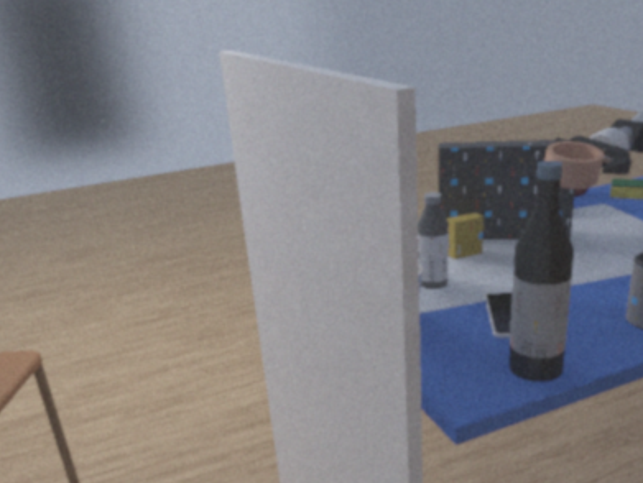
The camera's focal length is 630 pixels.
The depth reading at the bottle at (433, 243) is 114 centimeters.
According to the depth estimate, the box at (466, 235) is 128 centimeters from the camera.
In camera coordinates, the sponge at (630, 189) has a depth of 155 centimeters.
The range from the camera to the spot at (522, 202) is 134 centimeters.
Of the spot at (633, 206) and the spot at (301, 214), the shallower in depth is the spot at (301, 214).
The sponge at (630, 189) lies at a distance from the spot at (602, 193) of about 8 centimeters.
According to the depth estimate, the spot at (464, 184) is 135 centimeters from the camera.
